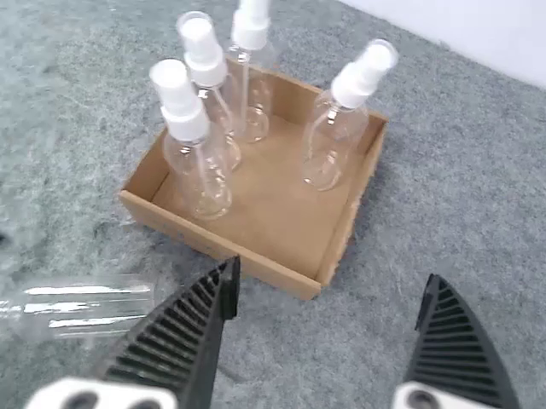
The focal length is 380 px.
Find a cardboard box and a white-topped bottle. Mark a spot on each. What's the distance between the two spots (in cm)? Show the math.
Cardboard box: pixel (288, 229), depth ≈ 32.0 cm
White-topped bottle: pixel (217, 87), depth ≈ 24.4 cm
Offset in the image plane ≈ 10.6 cm
Depth offset = 32.0 - 24.4 = 7.6 cm
Distance = √(offset in the image plane² + depth offset²) = √(10.6² + 7.6²) = 13.0 cm
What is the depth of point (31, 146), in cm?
33.5
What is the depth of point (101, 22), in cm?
40.5
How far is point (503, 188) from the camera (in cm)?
35.9
